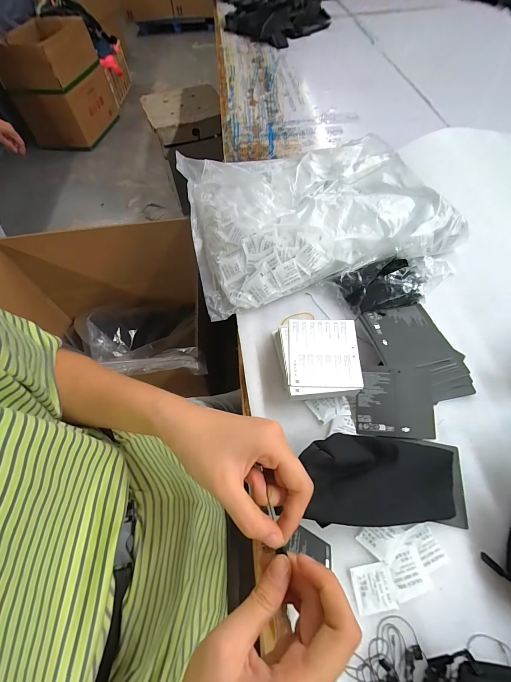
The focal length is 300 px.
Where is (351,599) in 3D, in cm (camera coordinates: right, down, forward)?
(9.8, 26.1, 30.0)

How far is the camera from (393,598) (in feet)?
0.980

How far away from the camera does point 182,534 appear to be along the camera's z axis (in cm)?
30.7

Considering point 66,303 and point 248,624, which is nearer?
point 248,624

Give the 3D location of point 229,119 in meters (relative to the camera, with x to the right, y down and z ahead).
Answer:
(-0.078, -0.667, 0.893)

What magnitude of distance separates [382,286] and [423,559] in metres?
0.349

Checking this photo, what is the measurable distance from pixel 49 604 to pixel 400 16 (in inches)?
116.28

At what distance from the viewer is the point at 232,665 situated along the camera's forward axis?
164mm

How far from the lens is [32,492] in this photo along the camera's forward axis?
205mm

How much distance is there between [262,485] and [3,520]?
16.6 centimetres

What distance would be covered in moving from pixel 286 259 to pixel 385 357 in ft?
0.681

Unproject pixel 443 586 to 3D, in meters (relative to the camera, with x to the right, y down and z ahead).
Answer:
(0.193, 0.252, 0.305)

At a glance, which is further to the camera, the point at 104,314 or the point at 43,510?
the point at 104,314

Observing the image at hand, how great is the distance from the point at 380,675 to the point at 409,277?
0.459 meters

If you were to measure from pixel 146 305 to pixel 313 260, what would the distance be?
0.842m

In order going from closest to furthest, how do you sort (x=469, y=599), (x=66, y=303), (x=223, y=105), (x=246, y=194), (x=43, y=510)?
(x=43, y=510), (x=469, y=599), (x=246, y=194), (x=223, y=105), (x=66, y=303)

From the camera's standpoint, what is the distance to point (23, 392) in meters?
0.240

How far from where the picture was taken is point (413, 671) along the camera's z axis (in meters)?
0.273

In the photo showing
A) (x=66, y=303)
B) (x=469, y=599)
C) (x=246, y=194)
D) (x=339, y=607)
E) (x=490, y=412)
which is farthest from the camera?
(x=66, y=303)

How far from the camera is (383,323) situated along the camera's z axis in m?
0.442

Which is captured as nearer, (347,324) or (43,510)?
(43,510)

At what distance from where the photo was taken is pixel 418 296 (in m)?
0.454

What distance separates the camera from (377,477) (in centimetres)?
30.4
